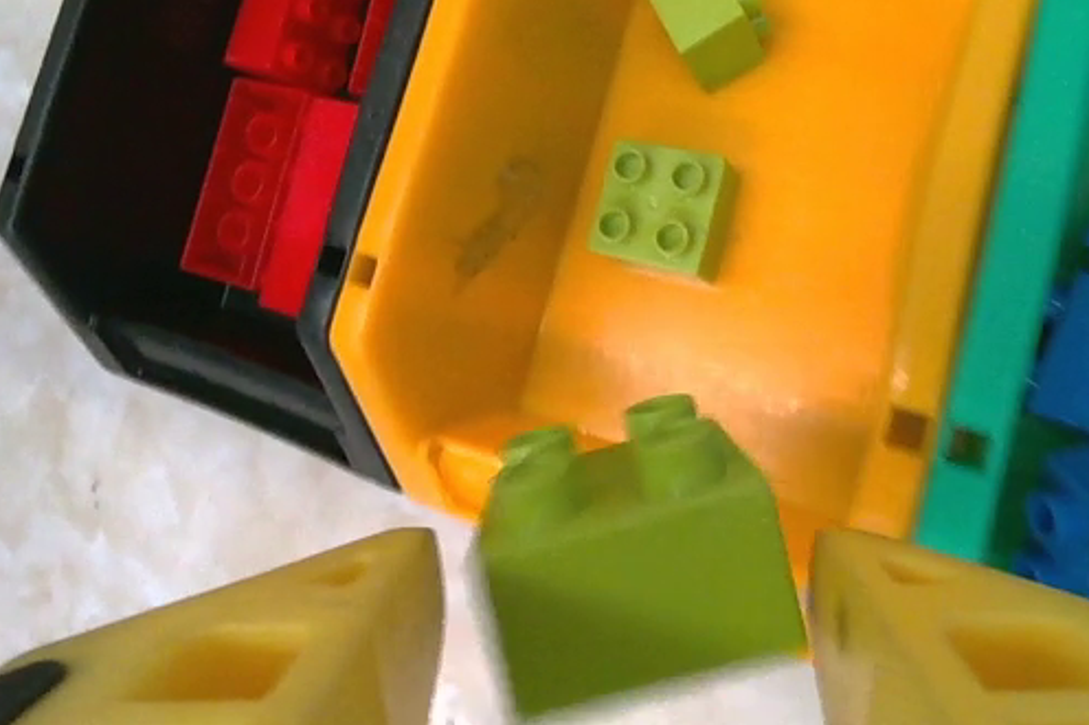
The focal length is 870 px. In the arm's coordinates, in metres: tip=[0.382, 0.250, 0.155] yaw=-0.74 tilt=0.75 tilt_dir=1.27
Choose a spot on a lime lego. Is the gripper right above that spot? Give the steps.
Lime lego: pixel (633, 578)
Where the gripper would land: (627, 573)
Offset right in the image ≈ 0.004 m
Offset up in the image ≈ 0.001 m
Image right, in the arm's axes = (cos(yaw), sin(yaw)) = (cos(-0.74), sin(-0.74)) = (0.738, -0.674)
Image up, in the arm's axes = (-sin(yaw), cos(yaw)) = (0.674, 0.738)
Move = offset right · image right + offset up · image up = 0.004 · (0.738, -0.674) + 0.001 · (0.674, 0.738) = (0.004, -0.002) m
Target = tip + move = (0.382, 0.250) + (0.004, -0.002) = (0.386, 0.248) m
Distance to move = √(0.004² + (-0.002)²) = 0.004 m
Lined up (within 0.02 m)? 0.004 < 0.02, so yes
